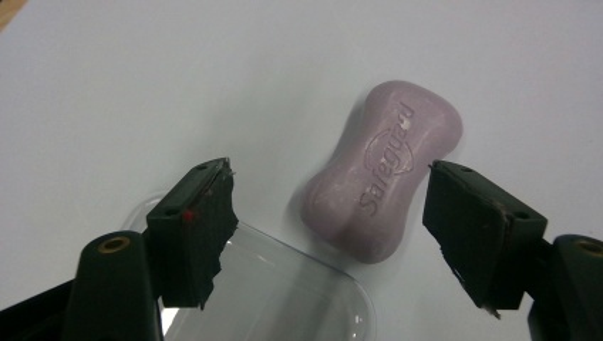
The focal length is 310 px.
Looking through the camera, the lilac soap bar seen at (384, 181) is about 138 millimetres away.
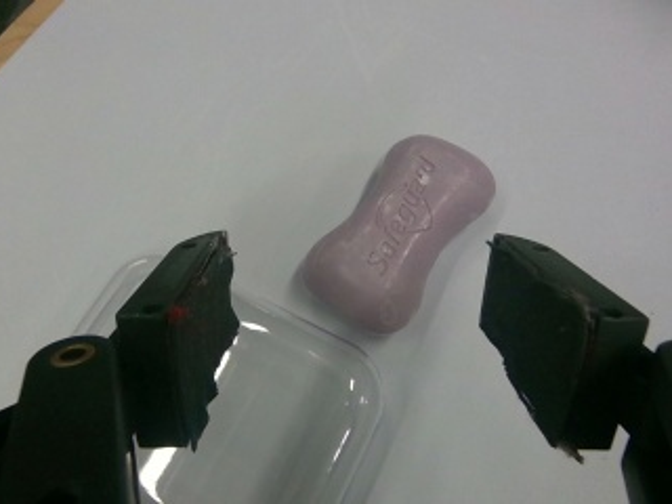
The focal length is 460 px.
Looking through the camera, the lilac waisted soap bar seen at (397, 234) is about 184 millimetres away.
